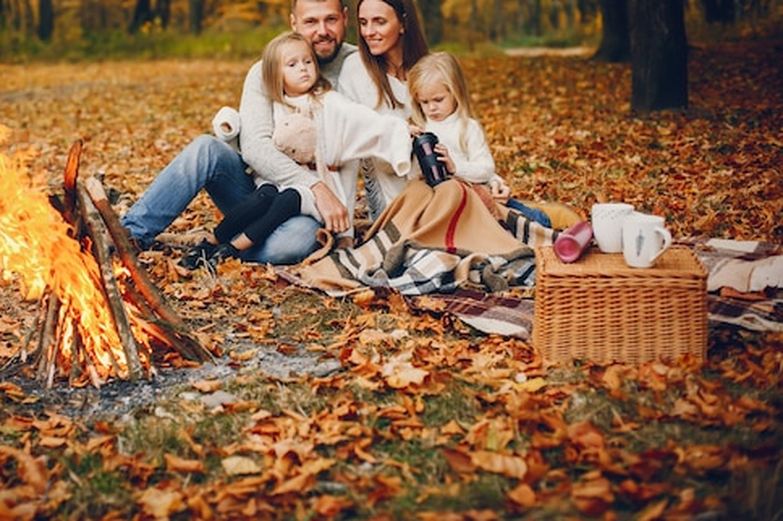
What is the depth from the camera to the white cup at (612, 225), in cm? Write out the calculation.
Edges: (612, 202), (612, 253)
Actual size across the view ≈ 21.0 cm
Size in pixels = 253 − 202 = 51 px
Focal length ≈ 860 px
Distance from the camera = focal length × actual size / size in pixels = 860 × 21.0 / 51 = 354.1 cm
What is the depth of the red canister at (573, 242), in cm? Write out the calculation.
Edges: (554, 253), (592, 231)
Actual size across the view ≈ 18.1 cm
Size in pixels = √((592 − 554)² + (253 − 231)²) = 44 px
Distance from the camera = focal length × actual size / size in pixels = 860 × 18.1 / 44 = 353.8 cm
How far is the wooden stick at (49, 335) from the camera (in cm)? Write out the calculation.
Edges: (52, 293), (42, 378)
Actual size across the view ≈ 35.8 cm
Size in pixels = √((52 − 42)² + (378 − 293)²) = 86 px
Distance from the camera = focal length × actual size / size in pixels = 860 × 35.8 / 86 = 358.0 cm
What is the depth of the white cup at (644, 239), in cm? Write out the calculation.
Edges: (645, 213), (645, 268)
Actual size across the view ≈ 21.5 cm
Size in pixels = 268 − 213 = 55 px
Distance from the camera = focal length × actual size / size in pixels = 860 × 21.5 / 55 = 336.2 cm
